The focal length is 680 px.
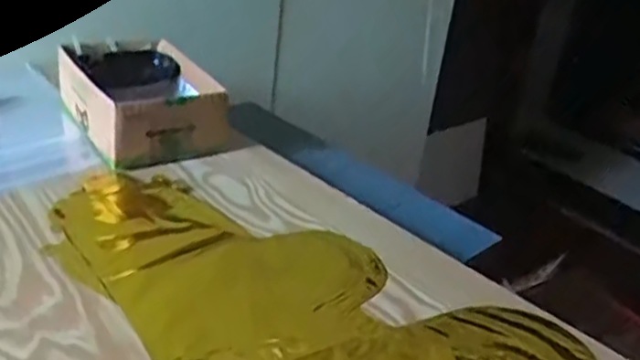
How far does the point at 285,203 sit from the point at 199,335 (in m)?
0.19

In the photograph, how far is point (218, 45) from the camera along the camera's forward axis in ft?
4.04

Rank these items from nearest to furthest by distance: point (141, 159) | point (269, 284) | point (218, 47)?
1. point (269, 284)
2. point (141, 159)
3. point (218, 47)

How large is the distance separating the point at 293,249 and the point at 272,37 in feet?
2.30

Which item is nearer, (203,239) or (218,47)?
(203,239)

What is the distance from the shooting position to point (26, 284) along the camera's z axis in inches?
20.15

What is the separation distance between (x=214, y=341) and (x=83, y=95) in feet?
1.14

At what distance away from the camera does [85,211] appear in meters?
0.60

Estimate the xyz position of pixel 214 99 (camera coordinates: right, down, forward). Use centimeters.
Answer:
(-11.1, -8.5, 71.5)

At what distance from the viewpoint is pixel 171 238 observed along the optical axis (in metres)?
0.58

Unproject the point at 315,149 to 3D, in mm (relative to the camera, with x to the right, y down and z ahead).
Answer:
(-5, -38, 849)

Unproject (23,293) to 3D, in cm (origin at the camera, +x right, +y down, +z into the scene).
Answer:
(-21.9, 8.4, 50.2)

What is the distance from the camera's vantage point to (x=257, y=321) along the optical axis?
50.2 cm

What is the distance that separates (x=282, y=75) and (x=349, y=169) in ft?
1.50

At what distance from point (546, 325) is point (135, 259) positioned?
332 millimetres

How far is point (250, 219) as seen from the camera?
0.63m

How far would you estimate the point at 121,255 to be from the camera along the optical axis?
55.7 cm

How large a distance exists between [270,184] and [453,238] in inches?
8.31

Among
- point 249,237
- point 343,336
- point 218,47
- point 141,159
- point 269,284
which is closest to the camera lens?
point 343,336

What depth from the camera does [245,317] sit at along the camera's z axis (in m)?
0.51

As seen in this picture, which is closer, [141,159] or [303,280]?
[303,280]

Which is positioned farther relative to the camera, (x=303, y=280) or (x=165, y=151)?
(x=165, y=151)

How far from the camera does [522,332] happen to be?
0.52 metres
